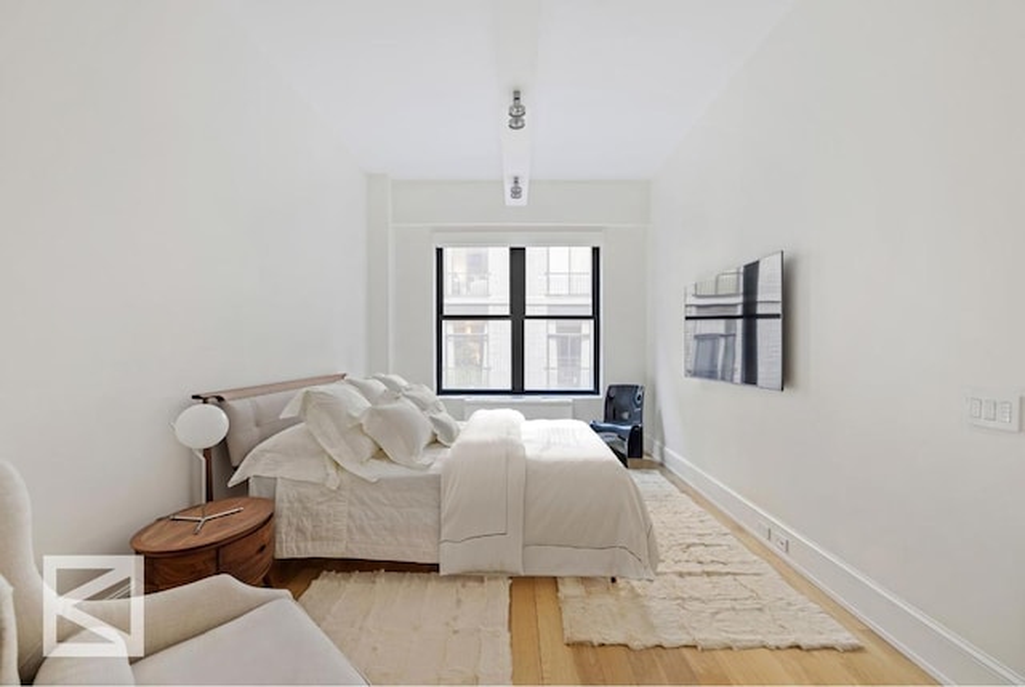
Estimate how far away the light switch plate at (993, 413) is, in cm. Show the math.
Edge pixels: (965, 410), (1022, 410)
Real span: about 17.9 cm
Span in the image = 1022 - 965 = 57 px
Focal length: about 490 px
Distance from the camera = focal length * real span / span in the image = 490 * 17.9 / 57 = 153.9 cm
